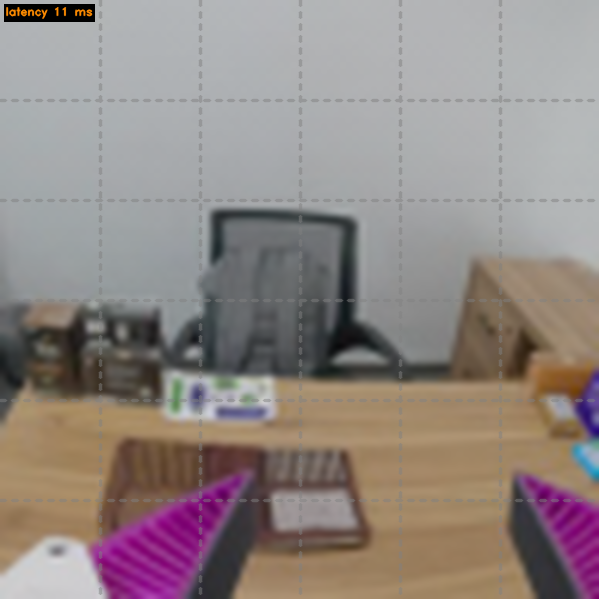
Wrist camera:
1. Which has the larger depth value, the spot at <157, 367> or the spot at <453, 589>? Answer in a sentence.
I think the spot at <157, 367>.
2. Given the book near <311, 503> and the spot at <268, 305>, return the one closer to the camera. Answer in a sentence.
Pretty sure it's the book near <311, 503>.
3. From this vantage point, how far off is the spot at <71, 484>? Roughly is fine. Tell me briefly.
Depth: 0.70 metres.
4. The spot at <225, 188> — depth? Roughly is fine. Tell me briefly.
Approximately 1.96 metres.
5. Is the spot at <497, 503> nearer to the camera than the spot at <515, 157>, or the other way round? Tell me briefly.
Closer: the spot at <497, 503>
